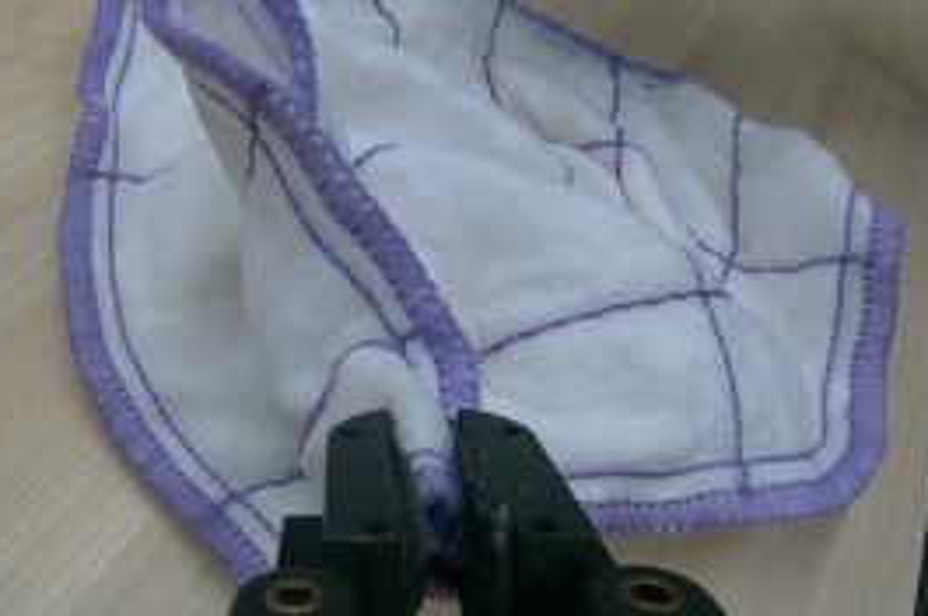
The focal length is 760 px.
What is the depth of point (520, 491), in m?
0.083
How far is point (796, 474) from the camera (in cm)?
16.1
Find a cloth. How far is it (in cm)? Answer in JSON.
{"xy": [421, 218], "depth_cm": 16.3}
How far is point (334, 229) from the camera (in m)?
0.128
